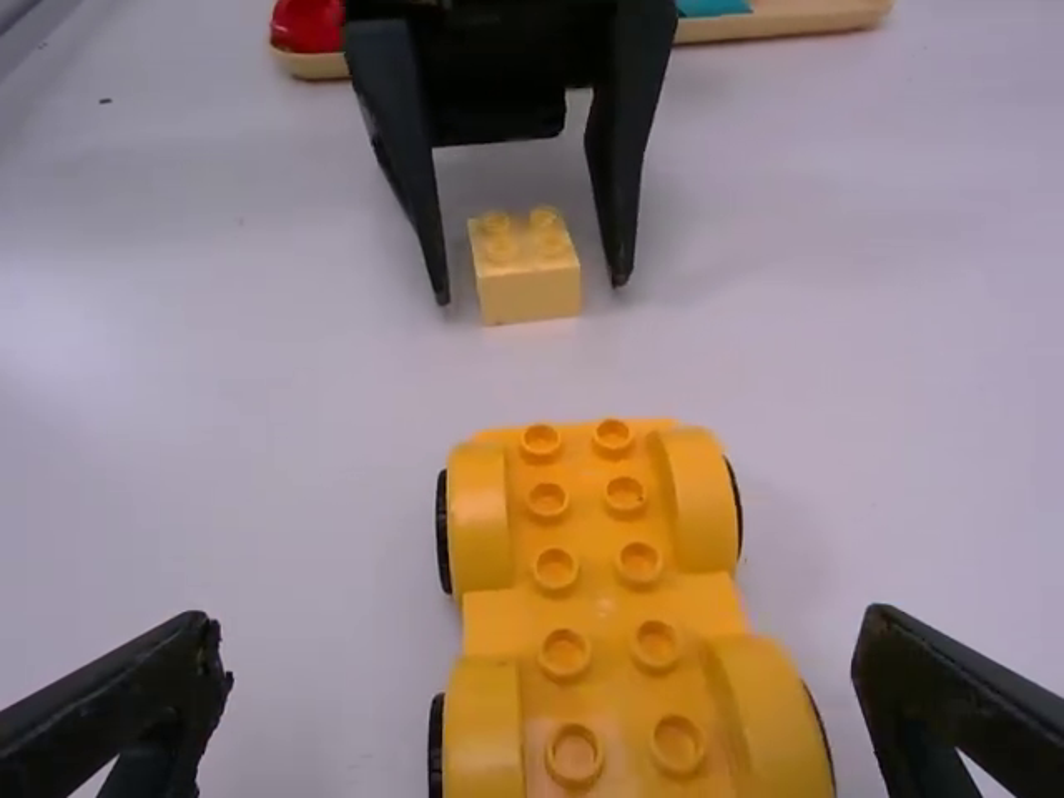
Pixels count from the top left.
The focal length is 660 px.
The real-world width of the paler yellow block seen at (526, 265) is close to 3 centimetres.
